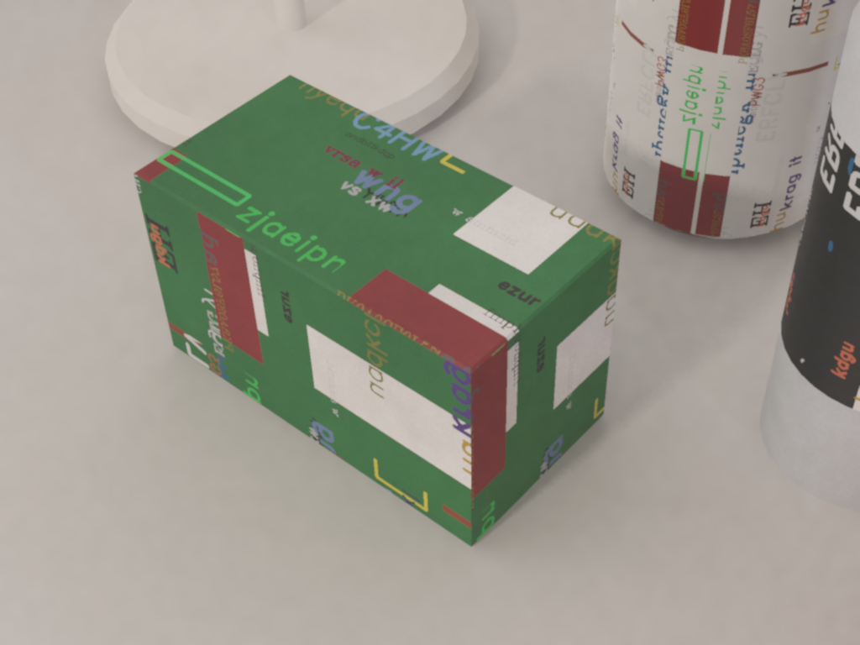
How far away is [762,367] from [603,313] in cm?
7.8

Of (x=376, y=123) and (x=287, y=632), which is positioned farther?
(x=376, y=123)

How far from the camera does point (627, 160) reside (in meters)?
0.454

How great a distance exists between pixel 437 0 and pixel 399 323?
0.252 metres

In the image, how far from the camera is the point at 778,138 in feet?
1.390

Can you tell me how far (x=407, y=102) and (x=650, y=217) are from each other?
4.08 inches

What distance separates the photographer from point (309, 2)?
54.6cm

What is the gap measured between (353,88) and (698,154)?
0.141 m

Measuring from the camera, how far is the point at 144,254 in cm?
46.2

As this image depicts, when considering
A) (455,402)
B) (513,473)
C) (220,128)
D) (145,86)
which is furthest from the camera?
(145,86)

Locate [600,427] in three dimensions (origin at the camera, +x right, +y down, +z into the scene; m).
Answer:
(0.052, 0.032, 0.400)

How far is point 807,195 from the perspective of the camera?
450mm

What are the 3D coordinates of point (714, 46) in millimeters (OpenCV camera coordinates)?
(87, -84, 402)

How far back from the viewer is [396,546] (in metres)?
0.370

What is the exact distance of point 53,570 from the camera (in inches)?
14.47

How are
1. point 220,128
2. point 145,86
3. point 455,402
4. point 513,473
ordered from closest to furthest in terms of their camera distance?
point 455,402 < point 513,473 < point 220,128 < point 145,86

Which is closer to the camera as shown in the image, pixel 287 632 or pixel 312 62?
pixel 287 632

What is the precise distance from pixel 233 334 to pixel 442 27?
0.634ft

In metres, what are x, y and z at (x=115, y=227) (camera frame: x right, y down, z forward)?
(-0.113, -0.034, 0.473)

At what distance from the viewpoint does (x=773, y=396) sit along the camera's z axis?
1.247 ft

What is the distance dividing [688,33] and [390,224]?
118 mm

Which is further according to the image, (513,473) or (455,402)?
(513,473)

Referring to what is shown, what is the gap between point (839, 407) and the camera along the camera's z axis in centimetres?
35.2
